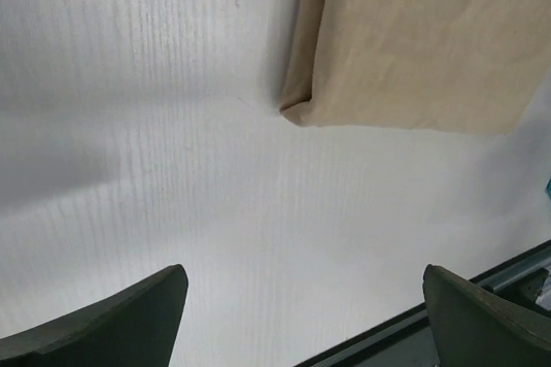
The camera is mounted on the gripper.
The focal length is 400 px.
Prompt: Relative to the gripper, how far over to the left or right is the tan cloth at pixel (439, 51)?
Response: 3.1 in right

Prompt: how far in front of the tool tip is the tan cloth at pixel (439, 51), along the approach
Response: 5.3 in

